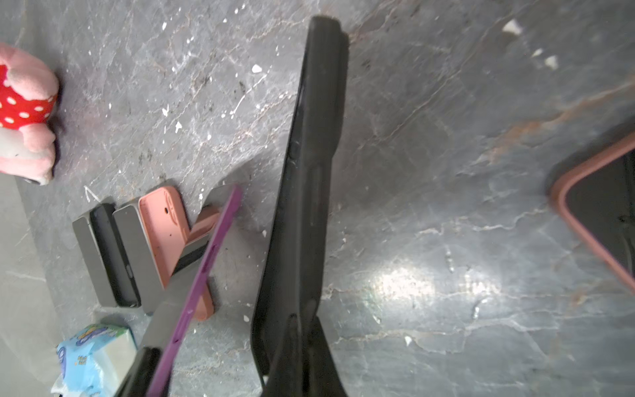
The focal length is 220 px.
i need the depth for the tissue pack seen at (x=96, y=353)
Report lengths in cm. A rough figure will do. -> 33cm
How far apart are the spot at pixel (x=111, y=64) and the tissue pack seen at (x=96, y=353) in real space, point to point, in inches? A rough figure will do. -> 15in
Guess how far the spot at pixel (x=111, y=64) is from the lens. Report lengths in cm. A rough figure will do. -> 27cm
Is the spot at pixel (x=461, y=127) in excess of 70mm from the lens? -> yes
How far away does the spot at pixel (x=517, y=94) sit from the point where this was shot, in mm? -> 118mm
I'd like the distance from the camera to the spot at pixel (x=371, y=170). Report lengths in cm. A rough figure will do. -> 16cm
